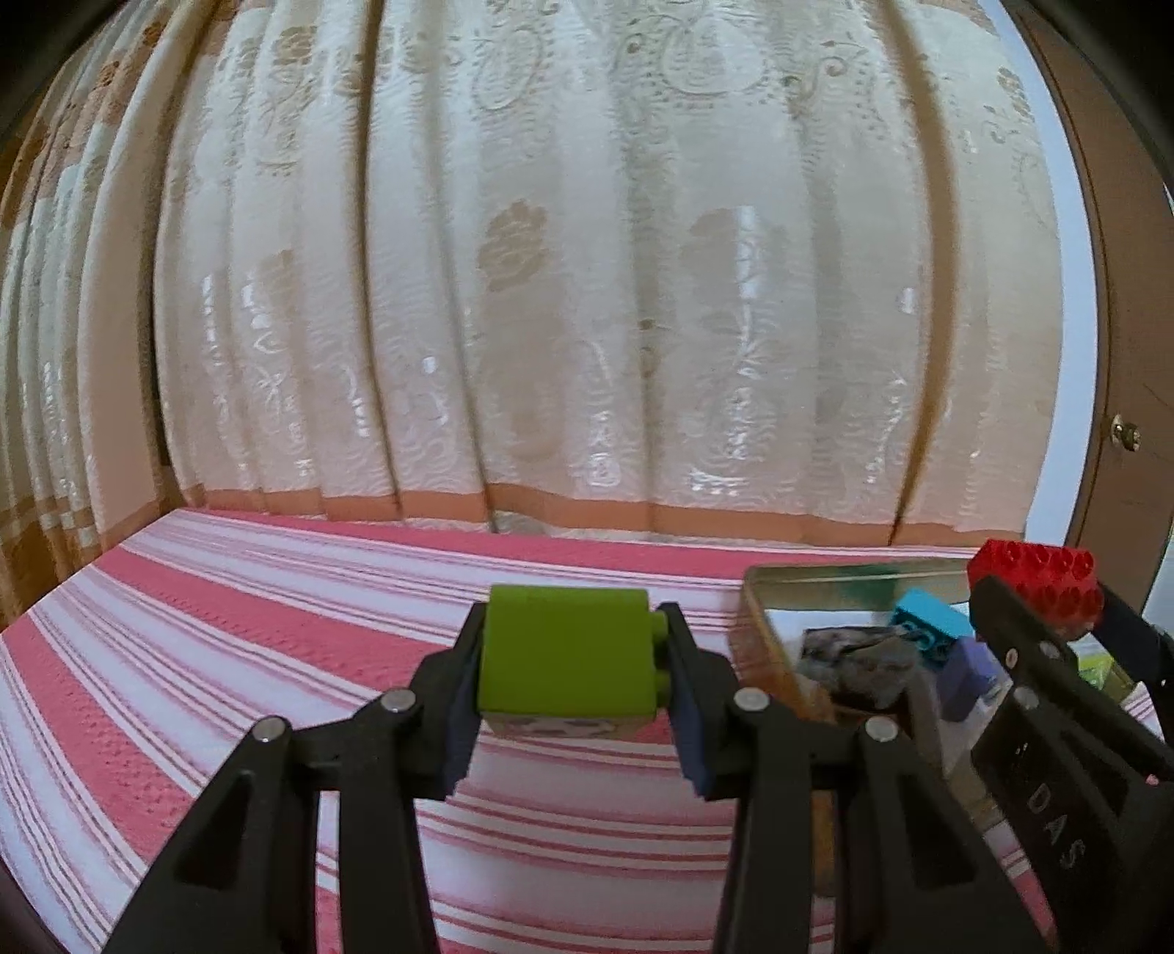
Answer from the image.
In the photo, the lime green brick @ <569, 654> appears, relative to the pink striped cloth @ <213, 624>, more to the right.
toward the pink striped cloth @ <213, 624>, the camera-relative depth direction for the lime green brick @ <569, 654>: farther
